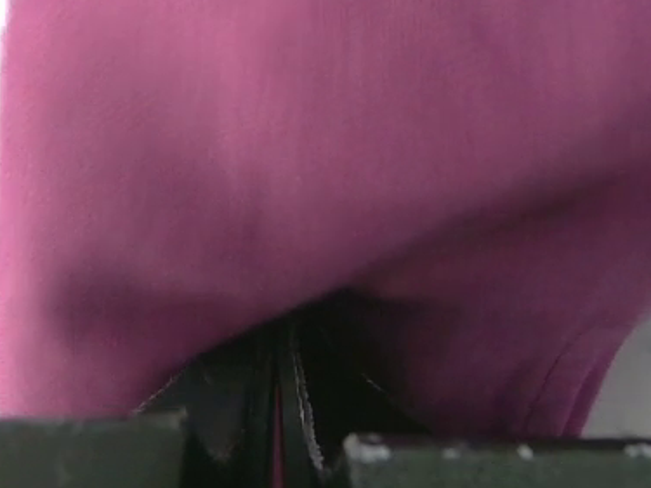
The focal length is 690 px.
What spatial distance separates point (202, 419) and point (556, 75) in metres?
0.060

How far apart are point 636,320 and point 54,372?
91 millimetres

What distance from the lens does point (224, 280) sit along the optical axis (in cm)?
9.7

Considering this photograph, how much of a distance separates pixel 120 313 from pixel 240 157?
0.096 feet

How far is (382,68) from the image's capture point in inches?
3.49

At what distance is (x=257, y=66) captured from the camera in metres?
0.092

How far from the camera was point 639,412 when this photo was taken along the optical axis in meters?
0.129

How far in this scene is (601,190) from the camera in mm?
93

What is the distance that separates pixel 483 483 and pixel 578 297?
0.249 feet

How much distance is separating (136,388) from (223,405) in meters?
0.024

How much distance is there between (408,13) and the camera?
0.289ft

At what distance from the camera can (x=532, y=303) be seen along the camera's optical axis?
10.3 cm

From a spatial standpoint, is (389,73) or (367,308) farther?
(367,308)

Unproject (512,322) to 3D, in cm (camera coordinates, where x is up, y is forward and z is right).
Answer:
(-1.2, 10.5, 2.8)

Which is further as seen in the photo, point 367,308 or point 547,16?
point 367,308

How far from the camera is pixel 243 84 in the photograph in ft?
0.302

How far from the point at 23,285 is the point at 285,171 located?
1.74 inches

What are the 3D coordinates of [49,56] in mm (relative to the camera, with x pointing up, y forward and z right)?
(29, 101, -42)

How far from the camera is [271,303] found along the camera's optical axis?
9.9 cm

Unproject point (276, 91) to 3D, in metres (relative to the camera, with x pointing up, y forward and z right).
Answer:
(0.020, 0.091, -0.007)
